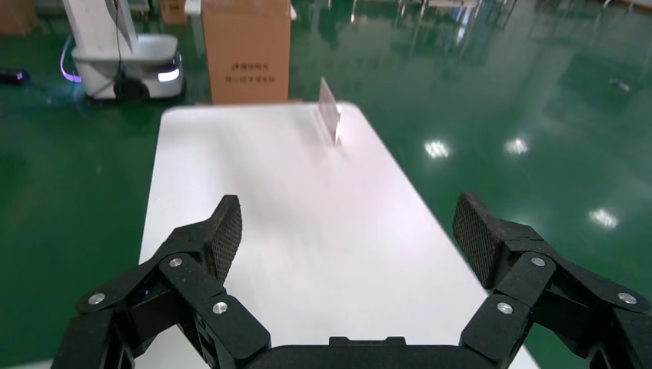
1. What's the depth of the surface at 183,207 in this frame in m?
Around 0.66 m.
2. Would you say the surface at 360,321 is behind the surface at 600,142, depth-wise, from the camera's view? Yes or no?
No
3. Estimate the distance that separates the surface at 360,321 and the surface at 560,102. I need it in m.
I'd say 2.60 m.
